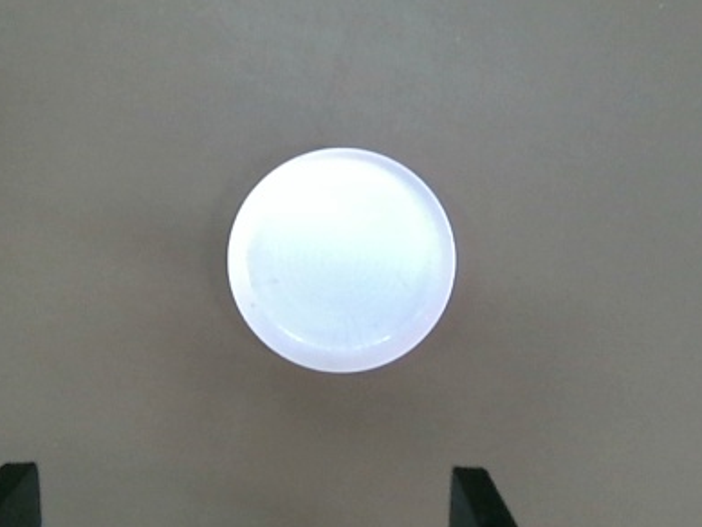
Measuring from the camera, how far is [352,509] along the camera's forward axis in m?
0.630

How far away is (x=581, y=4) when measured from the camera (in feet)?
1.845

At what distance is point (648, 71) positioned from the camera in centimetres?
57.2

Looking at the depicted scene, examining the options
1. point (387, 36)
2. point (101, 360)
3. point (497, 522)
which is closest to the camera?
point (497, 522)

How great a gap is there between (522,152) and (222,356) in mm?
306

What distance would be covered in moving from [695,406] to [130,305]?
0.491 meters

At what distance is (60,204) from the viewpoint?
1.899 ft

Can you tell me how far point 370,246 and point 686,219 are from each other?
261 millimetres

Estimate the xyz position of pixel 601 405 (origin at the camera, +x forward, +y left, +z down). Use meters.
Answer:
(0.619, -0.213, 0.120)

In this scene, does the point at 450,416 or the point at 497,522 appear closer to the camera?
the point at 497,522

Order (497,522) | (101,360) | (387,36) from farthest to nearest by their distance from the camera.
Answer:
1. (101,360)
2. (387,36)
3. (497,522)

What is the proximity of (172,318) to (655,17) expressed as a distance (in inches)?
18.44

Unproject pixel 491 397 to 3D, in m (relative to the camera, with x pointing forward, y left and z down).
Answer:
(0.616, -0.119, 0.115)

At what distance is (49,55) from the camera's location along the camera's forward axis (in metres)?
0.558

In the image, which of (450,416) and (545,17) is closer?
(545,17)

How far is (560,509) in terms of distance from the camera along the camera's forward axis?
24.96 inches

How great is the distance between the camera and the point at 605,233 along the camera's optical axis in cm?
59.4

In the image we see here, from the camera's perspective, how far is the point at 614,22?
565mm

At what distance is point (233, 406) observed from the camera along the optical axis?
612 millimetres

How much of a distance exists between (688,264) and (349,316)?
0.935ft

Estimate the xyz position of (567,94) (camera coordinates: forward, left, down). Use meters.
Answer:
(0.574, -0.175, -0.137)

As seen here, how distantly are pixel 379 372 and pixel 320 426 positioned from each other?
7.1 centimetres
